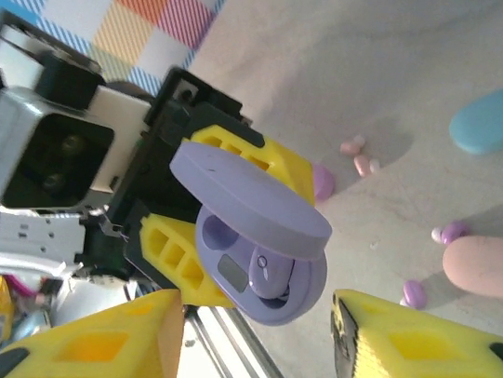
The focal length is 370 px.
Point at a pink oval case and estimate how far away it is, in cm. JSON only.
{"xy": [491, 265], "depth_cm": 25.1}
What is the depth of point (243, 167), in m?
0.120
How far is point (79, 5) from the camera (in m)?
0.621
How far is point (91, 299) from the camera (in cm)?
70.7
